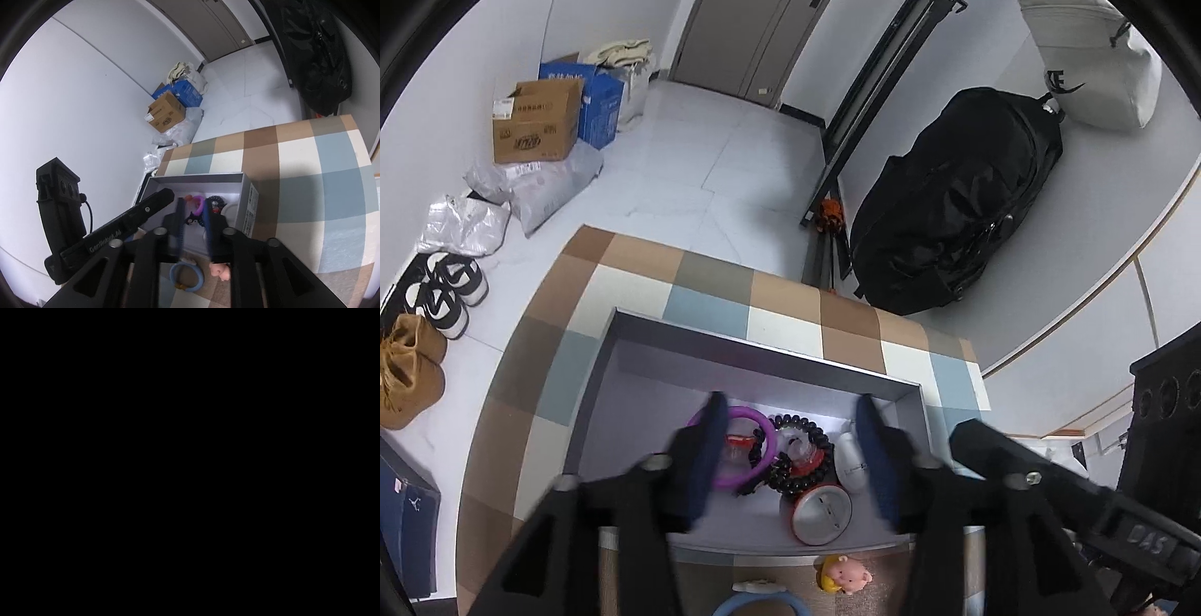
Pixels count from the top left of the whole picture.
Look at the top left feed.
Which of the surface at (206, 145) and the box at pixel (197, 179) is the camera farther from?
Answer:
the surface at (206, 145)
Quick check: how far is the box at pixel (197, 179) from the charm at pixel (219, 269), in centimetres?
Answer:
about 12.6 centimetres
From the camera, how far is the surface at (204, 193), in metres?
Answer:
about 0.241 metres
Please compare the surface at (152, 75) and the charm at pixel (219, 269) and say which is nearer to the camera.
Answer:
the charm at pixel (219, 269)
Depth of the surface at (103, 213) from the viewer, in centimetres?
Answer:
about 83.4 centimetres
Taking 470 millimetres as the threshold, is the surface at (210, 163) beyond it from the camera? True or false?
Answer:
false
